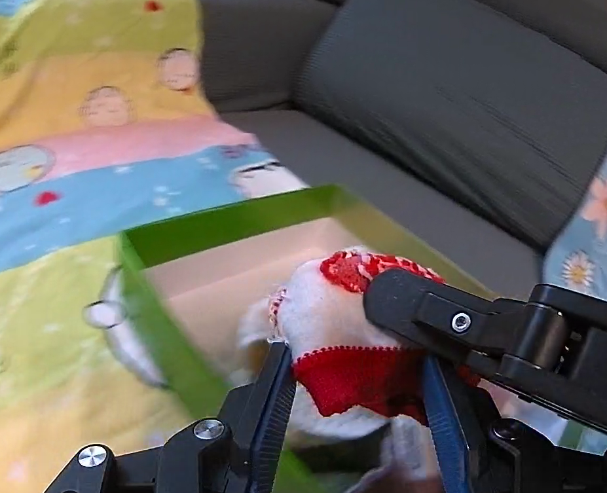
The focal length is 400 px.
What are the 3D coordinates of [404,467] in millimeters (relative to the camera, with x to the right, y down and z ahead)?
(41, 97, 154)

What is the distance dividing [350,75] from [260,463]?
0.694 meters

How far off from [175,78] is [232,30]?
149mm

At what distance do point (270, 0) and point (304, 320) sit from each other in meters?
0.764

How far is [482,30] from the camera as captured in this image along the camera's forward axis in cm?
58.4

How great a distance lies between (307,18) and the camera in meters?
0.748

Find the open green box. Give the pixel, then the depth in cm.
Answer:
(154, 325), 21.1 cm

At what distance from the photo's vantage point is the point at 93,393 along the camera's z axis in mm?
215

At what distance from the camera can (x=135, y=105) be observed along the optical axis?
53.2 cm

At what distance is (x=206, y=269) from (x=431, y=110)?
46.6 cm

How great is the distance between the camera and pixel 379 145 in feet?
2.161

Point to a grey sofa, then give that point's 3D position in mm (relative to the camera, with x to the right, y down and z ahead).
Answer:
(494, 76), at (300, -277, 557)

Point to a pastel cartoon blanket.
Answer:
(3, 142)

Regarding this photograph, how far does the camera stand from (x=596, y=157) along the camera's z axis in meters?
0.470

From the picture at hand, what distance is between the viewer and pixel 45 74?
16.74 inches

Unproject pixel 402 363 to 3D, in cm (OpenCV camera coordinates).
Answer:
(3.0, 3.6, 11.8)

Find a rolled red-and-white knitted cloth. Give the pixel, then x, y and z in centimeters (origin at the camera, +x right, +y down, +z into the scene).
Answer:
(336,325), at (1.0, 2.4, 12.2)

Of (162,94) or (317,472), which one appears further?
(162,94)

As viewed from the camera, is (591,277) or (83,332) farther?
(591,277)

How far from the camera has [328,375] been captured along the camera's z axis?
0.390ft

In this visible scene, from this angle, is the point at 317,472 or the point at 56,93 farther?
the point at 56,93
